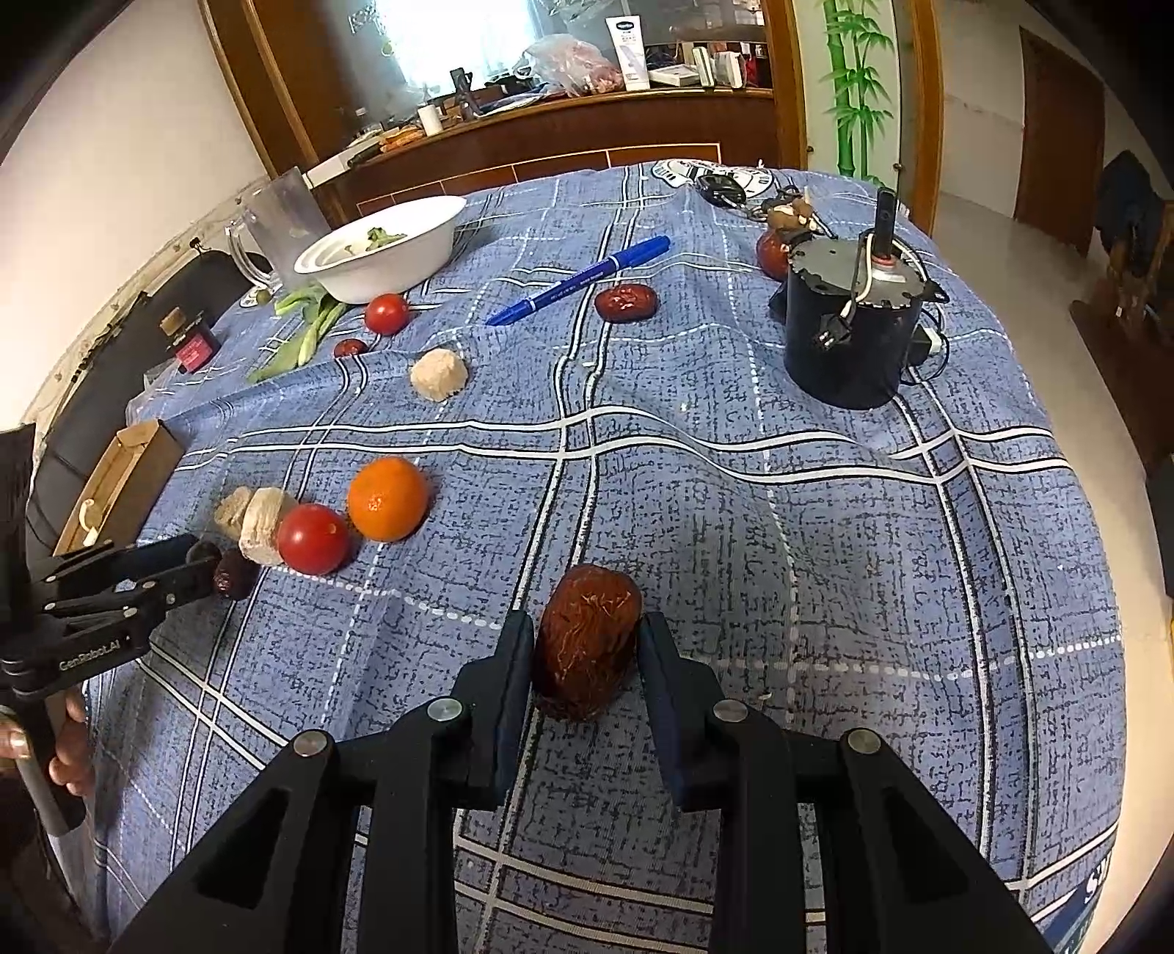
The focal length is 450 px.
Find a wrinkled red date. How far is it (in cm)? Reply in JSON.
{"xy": [587, 643], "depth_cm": 10.4}
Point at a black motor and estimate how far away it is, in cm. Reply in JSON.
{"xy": [850, 323], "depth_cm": 12.5}
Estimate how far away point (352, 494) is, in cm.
15.9
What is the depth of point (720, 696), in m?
0.080
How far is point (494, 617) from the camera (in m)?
0.143
